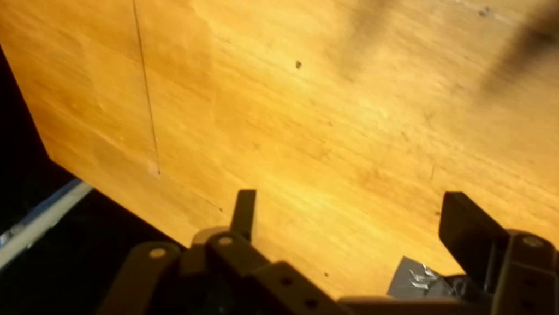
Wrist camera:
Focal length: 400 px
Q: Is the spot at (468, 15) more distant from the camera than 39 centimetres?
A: No.
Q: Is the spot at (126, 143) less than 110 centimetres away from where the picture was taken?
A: Yes.
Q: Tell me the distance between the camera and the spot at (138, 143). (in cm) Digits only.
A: 45.3
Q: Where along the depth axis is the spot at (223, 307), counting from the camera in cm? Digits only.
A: 11.7
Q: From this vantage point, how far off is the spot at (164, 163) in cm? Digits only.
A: 45.2
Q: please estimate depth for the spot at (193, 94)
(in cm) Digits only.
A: 34.5
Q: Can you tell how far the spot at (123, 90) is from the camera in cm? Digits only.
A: 39.9
